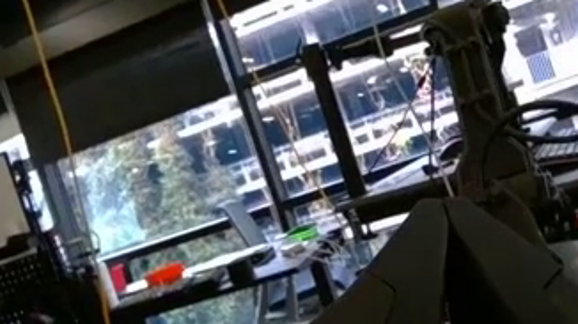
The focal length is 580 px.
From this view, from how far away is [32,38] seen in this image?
3.730 metres

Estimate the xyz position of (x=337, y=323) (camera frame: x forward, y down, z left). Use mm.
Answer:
(62, 17, -5)

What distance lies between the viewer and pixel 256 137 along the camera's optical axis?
345.0cm

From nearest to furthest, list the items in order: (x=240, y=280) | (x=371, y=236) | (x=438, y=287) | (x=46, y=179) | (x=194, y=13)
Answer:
(x=438, y=287)
(x=371, y=236)
(x=240, y=280)
(x=194, y=13)
(x=46, y=179)

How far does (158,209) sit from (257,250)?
4.209 ft

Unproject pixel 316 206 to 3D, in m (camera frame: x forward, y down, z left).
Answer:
(3.378, 0.254, -0.170)

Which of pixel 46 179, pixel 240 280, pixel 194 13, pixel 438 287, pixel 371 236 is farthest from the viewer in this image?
pixel 46 179

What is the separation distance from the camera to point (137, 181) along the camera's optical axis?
3.704m

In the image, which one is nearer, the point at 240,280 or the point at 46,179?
the point at 240,280

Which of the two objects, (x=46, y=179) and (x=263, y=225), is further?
(x=46, y=179)

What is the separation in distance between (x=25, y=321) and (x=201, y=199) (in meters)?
1.300

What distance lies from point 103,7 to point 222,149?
1106mm

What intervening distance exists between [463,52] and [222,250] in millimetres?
3066

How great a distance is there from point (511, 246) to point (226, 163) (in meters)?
3.471

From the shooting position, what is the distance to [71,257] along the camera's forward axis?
7.901ft

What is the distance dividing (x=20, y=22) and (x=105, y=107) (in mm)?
737

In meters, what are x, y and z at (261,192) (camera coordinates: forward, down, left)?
(3.487, 0.174, 0.147)

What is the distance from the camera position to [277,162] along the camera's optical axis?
3.431m

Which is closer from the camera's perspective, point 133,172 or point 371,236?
point 371,236

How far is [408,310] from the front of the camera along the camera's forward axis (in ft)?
0.207

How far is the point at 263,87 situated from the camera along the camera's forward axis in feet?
11.180

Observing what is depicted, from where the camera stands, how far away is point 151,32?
3559 millimetres

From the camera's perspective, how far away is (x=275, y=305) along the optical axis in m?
3.139
